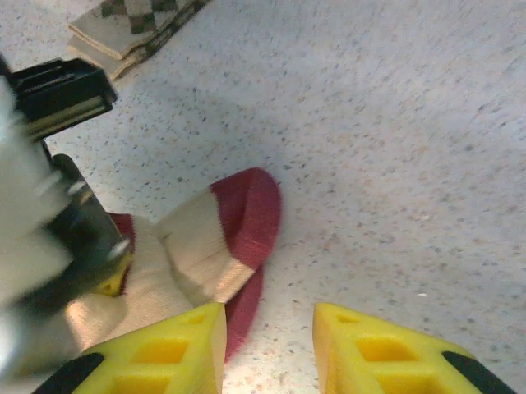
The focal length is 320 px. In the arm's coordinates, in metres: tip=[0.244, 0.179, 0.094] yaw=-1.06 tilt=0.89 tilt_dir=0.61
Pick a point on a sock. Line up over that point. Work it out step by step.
Sock: at (119, 33)
Spot straight below the gripper: (289, 331)
Gap right in the picture ≈ -0.131 m
Gap up in the picture ≈ 0.228 m
Picture right, in the arm's axes = (cos(yaw), sin(yaw)) = (cos(-1.06), sin(-1.06)) = (0.489, -0.872)
Picture up, in the arm's axes = (-sin(yaw), cos(yaw)) = (0.872, 0.489)
Move = gap right × picture right + gap up × picture up = -0.131 × (0.489, -0.872) + 0.228 × (0.872, 0.489) = (0.135, 0.226) m
Target = tip + move = (0.244, 0.179) + (0.135, 0.226) = (0.379, 0.405) m
Length of the move = √(0.135² + 0.226²) = 0.263 m
Lined up already (within 0.02 m)? 0.263 ≥ 0.02, so no
